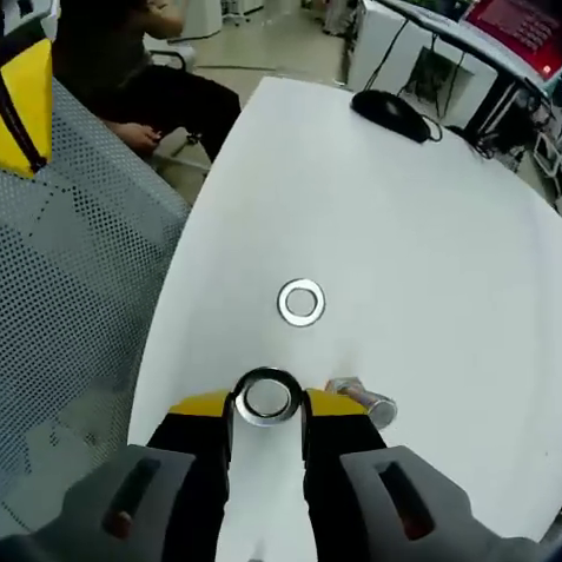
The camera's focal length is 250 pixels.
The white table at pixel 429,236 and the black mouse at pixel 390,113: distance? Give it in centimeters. 17.3
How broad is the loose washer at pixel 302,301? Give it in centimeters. 3.8
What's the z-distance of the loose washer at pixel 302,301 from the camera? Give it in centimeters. 18.9
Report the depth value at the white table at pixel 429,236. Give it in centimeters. 20.2
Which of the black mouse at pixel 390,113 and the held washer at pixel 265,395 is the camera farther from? black mouse
